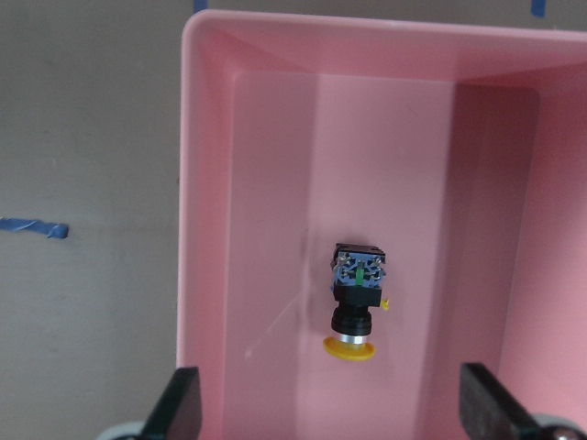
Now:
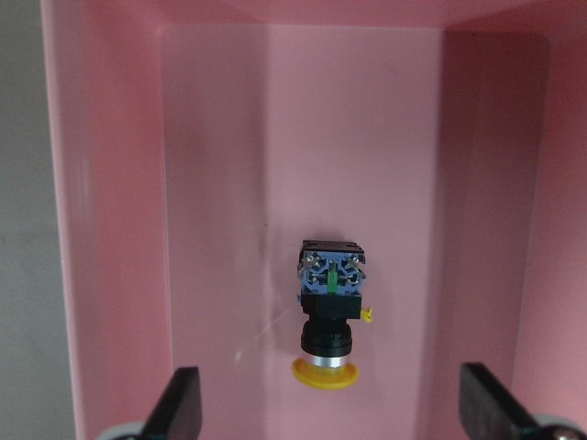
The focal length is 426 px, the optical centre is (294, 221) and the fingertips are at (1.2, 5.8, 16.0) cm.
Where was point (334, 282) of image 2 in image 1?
[361, 277]
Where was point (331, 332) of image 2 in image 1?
[356, 316]
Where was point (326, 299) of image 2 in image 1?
[354, 290]
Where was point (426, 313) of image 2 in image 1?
[431, 306]
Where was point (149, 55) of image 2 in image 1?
[226, 95]
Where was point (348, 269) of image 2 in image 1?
[372, 268]
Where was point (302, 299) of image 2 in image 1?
[334, 289]
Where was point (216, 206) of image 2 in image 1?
[269, 213]
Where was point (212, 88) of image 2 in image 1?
[272, 121]
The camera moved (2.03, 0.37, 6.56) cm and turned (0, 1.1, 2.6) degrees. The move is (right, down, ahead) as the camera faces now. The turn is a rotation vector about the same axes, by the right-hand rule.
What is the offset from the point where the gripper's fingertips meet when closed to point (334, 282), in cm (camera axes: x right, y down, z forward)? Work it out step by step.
Same point in image 1: (361, 277)
Lens distortion: small
With the camera's turn undone = (361, 277) rotated by (0, -1.1, -2.6) degrees = (355, 274)
Disparity in x = 355 - 334 = 21 px
Pixels from centre = 355 - 294 = 61 px
Depth = (focal length * move right - pixels from centre * move ahead) / disparity = (426 * 2.03 - 61 * 6.56) / 21 = (864.78 - 400.16) / 21 = 464.62 / 21 = 22.1 cm
Right of the camera = (x - centre x) * depth / focal length = (334 - 294) * 22.1 / 426 = 2.1 cm
Down from the camera = (y - centre y) * depth / focal length = (282 - 221) * 22.1 / 426 = 3.2 cm
Offset = (right, down, depth) - fingertips = (2.1, 3.2, 22.1) - (1.2, 5.8, 16.0) = (0.9, -2.6, 6.1) cm
Is that point where the fingertips would close? no
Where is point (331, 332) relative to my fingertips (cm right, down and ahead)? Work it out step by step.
Same point in image 1: (356, 316)
Lens distortion: small
With the camera's turn undone = (356, 316) rotated by (0, -1.1, -2.6) degrees = (352, 313)
Disparity in x = 352 - 331 = 21 px
Pixels from centre = 352 - 294 = 58 px
Depth = (focal length * move right - pixels from centre * move ahead) / disparity = (426 * 2.03 - 58 * 6.56) / 21 = (864.78 - 380.48) / 21 = 484.3 / 21 = 23.1 cm
Right of the camera = (x - centre x) * depth / focal length = (331 - 294) * 23.1 / 426 = 2.0 cm
Down from the camera = (y - centre y) * depth / focal length = (332 - 221) * 23.1 / 426 = 6.0 cm
Offset = (right, down, depth) - fingertips = (2.0, 6.0, 23.1) - (1.2, 5.8, 16.0) = (0.8, 0.2, 7.1) cm
Is that point where the fingertips would close? no
